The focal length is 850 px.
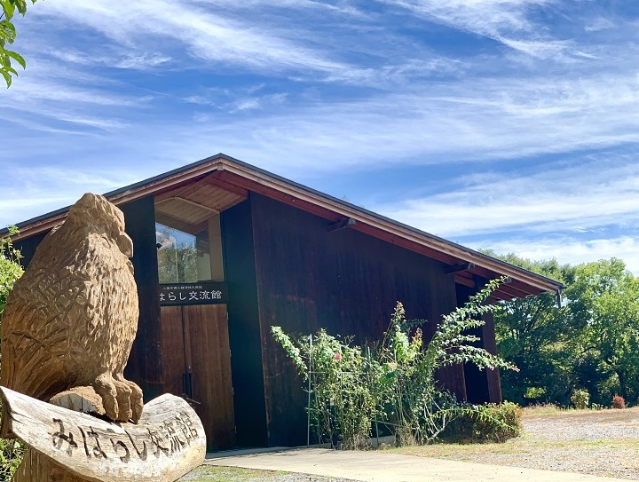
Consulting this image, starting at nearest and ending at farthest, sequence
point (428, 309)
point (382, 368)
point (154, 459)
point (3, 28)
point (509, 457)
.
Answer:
point (154, 459)
point (3, 28)
point (509, 457)
point (382, 368)
point (428, 309)

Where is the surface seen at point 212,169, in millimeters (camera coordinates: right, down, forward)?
(-1752, -1163, 13917)

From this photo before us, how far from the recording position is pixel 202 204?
15.3 m

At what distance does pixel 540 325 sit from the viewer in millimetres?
36625

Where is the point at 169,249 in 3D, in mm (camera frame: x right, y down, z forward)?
(-2593, 154, 14740)

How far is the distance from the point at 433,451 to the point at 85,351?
8.94 meters

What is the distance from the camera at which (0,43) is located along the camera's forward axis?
5630 mm

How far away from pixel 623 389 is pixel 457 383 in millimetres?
21065

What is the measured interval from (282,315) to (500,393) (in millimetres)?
5350

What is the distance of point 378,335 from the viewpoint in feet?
51.4

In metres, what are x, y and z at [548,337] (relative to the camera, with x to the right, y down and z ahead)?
(9.73, 4.12, 36.06)

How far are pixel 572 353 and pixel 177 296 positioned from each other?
2462 centimetres

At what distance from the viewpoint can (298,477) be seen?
31.3 feet

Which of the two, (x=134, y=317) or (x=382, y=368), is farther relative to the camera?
(x=382, y=368)

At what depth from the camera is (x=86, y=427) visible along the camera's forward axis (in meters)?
3.89

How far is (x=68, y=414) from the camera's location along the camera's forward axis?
3.86 meters

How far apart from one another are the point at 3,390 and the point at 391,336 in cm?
1209

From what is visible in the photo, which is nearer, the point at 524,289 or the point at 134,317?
the point at 134,317

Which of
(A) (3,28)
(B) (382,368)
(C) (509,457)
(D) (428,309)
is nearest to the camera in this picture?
(A) (3,28)

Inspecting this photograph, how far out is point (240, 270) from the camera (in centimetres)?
1501

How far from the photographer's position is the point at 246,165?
14.0m

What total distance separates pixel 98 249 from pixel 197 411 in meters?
10.2

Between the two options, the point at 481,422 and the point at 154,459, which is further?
the point at 481,422
